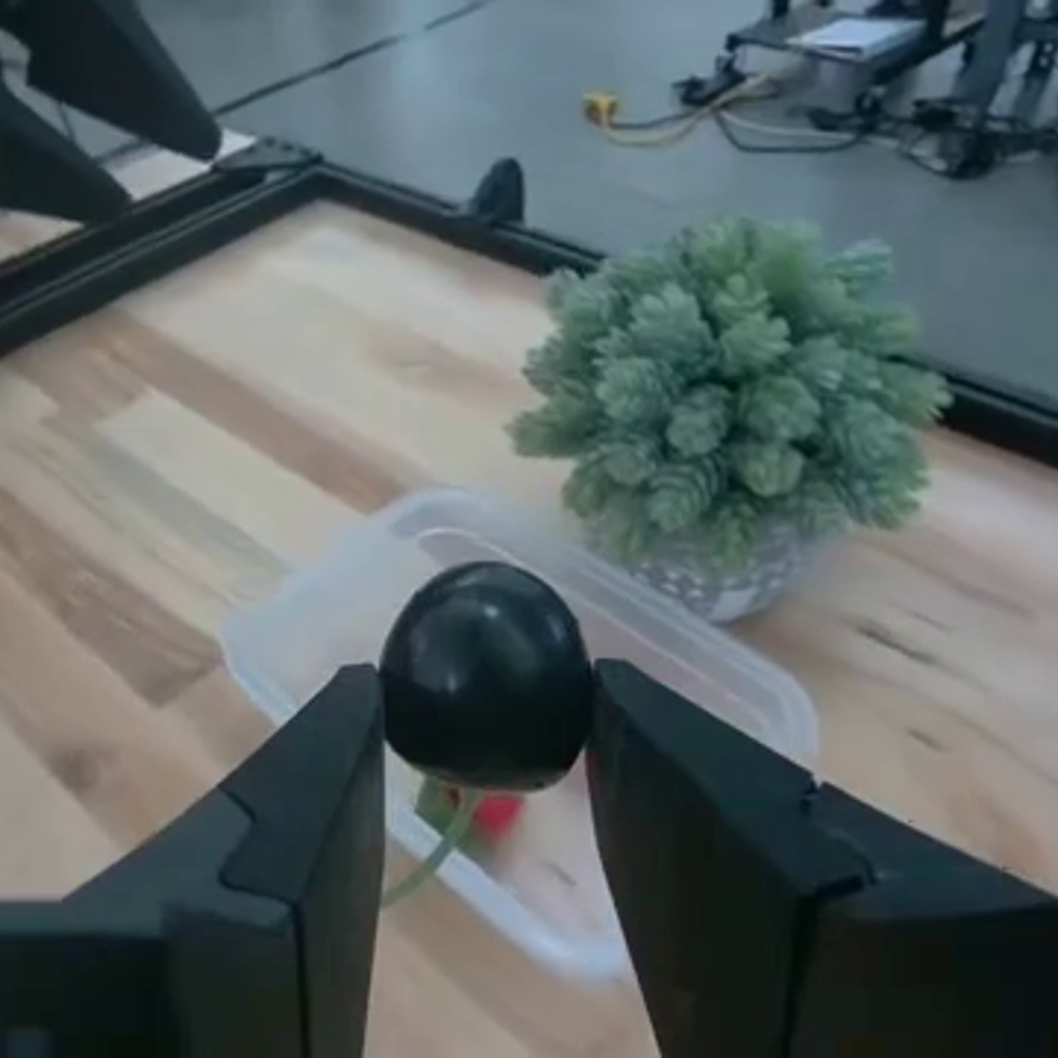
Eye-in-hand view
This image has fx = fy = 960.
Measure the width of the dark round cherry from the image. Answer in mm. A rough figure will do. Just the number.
23
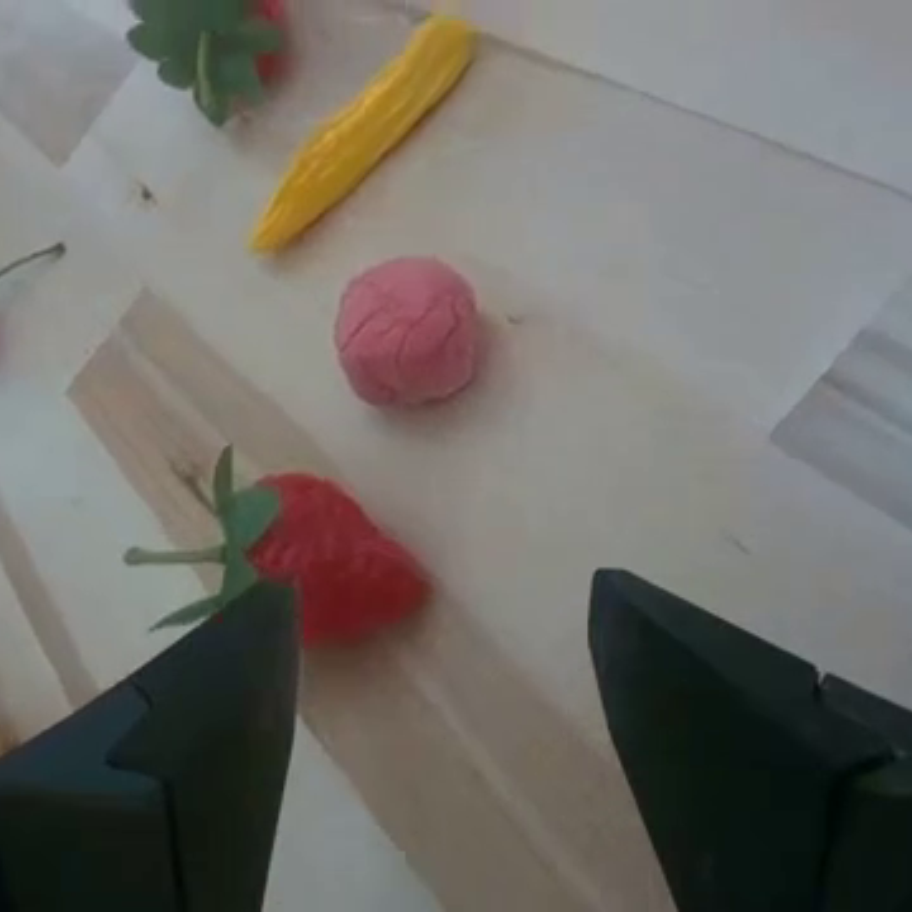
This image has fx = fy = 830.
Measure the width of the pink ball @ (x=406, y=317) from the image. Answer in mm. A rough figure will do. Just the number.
26
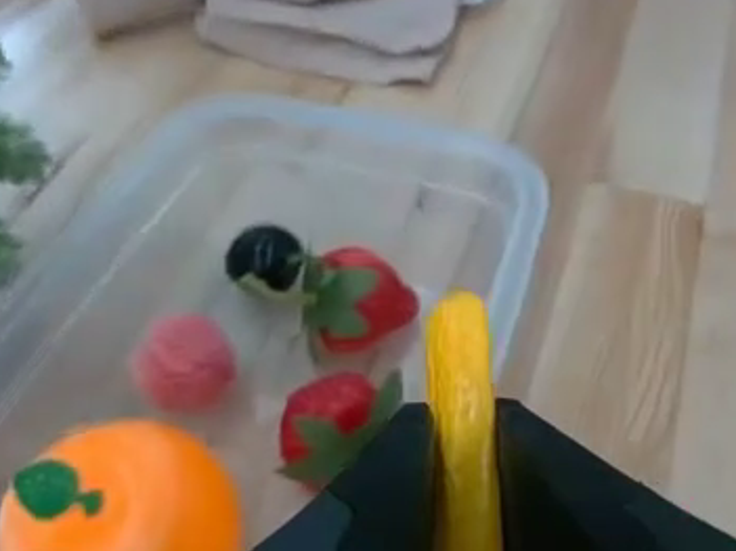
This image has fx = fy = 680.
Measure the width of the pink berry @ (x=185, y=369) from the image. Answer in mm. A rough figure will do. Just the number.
28
